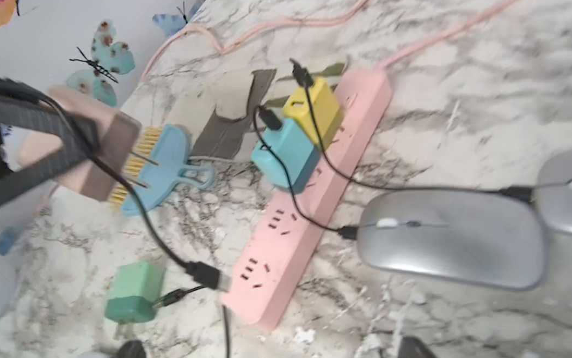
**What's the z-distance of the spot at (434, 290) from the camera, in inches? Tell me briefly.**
The spot at (434, 290) appears at a camera distance of 9.8in.

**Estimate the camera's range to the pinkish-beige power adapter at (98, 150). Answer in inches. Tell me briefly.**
The pinkish-beige power adapter at (98, 150) appears at a camera distance of 6.1in.

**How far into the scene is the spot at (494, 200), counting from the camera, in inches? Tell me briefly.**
The spot at (494, 200) sits 9.6in from the camera.

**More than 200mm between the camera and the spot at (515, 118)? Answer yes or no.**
Yes

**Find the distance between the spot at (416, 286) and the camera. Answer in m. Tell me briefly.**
From the lens, the spot at (416, 286) is about 0.255m away.

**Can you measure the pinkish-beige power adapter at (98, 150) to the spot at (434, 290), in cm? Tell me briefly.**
The pinkish-beige power adapter at (98, 150) and the spot at (434, 290) sit about 21.6cm from each other.

